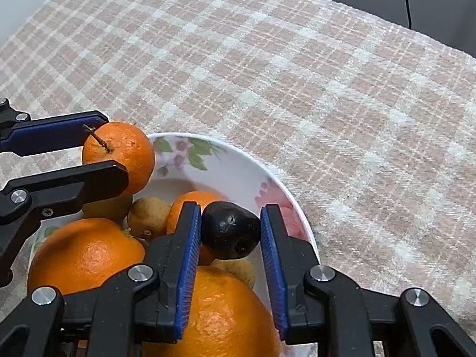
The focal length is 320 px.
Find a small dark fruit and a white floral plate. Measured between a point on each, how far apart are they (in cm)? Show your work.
Small dark fruit: pixel (229, 226), depth ~ 11.5 cm
White floral plate: pixel (189, 161), depth ~ 18.7 cm
Offset in the image plane ~ 2.9 cm
Depth offset = 18.7 - 11.5 = 7.2 cm
Distance = sqrt(offset in the image plane**2 + depth offset**2) = sqrt(2.9**2 + 7.2**2) = 7.8 cm
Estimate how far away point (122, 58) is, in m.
0.29
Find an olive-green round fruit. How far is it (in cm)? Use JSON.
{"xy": [114, 208], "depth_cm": 16.8}
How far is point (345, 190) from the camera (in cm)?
18.0
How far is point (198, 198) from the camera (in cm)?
16.1
